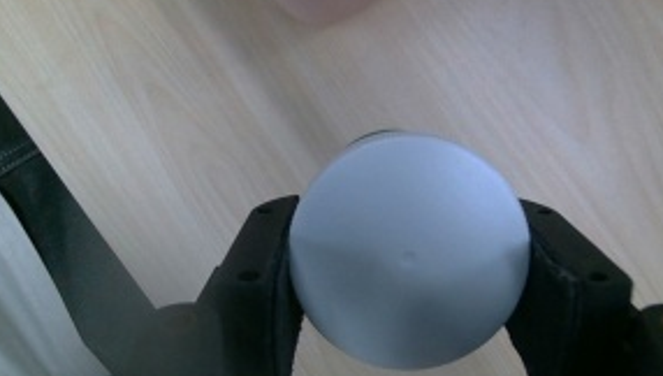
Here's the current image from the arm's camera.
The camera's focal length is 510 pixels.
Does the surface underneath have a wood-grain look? Yes, a light wood grain.
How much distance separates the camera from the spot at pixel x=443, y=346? 0.085 m
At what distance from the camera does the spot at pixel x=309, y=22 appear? 0.249 m
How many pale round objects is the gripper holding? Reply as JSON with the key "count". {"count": 1}
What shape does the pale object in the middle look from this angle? It looks round, like a circle.
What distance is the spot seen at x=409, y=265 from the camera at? 0.083 m
